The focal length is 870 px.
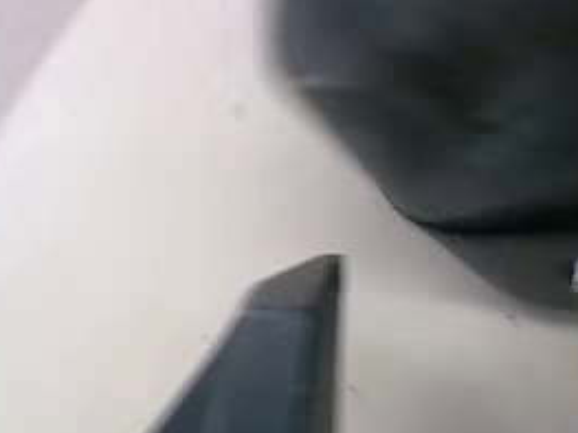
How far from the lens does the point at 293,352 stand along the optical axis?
0.079 meters

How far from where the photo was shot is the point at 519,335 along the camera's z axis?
0.376 ft

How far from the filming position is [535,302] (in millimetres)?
116

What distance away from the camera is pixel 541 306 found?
115 mm
